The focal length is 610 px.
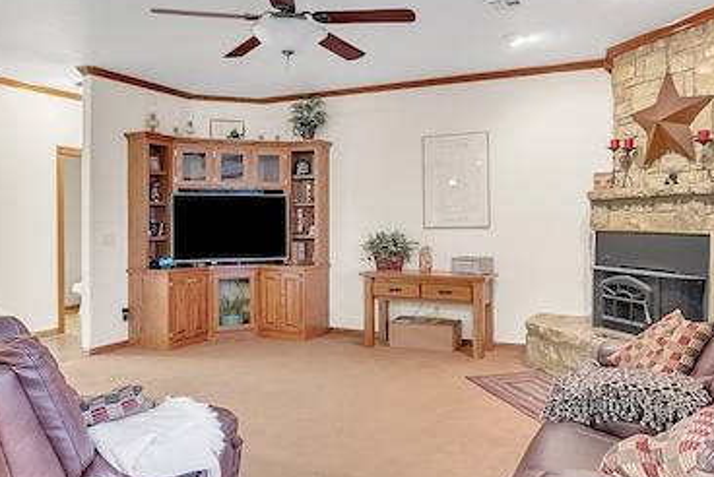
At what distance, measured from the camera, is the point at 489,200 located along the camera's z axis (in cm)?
571

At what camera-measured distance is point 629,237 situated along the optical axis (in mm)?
4629

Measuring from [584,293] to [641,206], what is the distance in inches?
42.4

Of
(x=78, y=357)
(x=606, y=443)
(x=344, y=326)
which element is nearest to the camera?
(x=606, y=443)

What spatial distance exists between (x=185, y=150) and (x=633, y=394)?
16.2 ft

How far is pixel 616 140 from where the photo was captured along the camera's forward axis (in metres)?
4.80

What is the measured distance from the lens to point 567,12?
4013mm

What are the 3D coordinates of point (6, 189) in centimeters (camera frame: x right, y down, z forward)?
(-333, -47, 582)

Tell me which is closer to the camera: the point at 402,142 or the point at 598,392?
the point at 598,392

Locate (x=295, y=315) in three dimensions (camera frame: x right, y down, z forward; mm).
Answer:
(-607, 764, 6125)

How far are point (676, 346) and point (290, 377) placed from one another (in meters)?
2.93

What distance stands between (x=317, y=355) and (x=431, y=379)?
1204 mm

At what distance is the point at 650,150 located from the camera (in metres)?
4.43

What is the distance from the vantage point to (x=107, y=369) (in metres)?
5.02

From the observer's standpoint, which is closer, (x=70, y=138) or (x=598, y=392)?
(x=598, y=392)

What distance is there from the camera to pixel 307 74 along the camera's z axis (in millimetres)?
5691

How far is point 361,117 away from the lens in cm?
630

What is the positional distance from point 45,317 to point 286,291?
8.13ft

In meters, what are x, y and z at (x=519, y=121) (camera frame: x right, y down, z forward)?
(1.48, -1.07, 5.56)

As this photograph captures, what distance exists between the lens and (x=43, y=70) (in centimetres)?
545

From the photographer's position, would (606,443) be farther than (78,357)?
No

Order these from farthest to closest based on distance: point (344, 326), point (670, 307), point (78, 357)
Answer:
point (344, 326) → point (78, 357) → point (670, 307)

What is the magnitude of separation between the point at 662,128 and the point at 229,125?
427 centimetres
